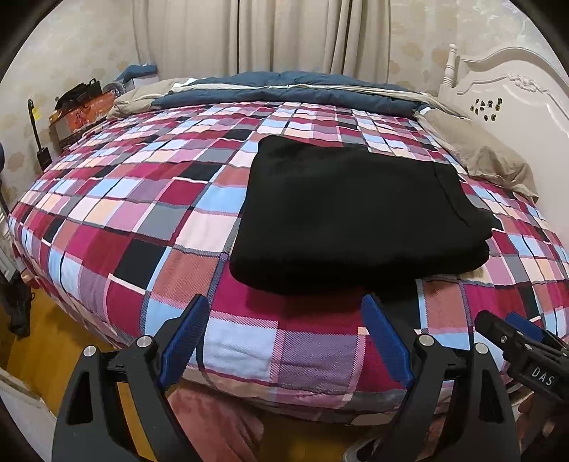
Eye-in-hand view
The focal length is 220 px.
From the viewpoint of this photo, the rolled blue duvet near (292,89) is 29.9 in away.
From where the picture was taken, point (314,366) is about 6.1 in away.
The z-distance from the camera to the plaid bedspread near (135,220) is 9.6 in.
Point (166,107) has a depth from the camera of 30.9 in.
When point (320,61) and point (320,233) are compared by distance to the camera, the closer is point (320,233).
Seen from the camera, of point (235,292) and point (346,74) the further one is point (346,74).
